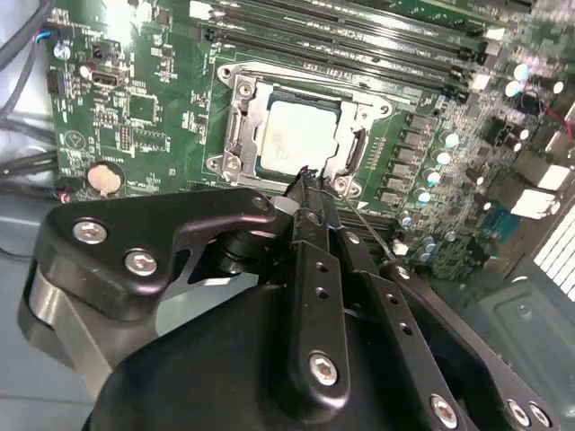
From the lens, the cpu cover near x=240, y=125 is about 20.8 centimetres away.
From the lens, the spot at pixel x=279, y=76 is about 19.7 centimetres away.
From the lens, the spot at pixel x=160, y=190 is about 23.6 centimetres away.
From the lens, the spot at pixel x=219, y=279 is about 10.6 centimetres away.
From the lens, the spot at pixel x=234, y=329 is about 7.0 centimetres away.
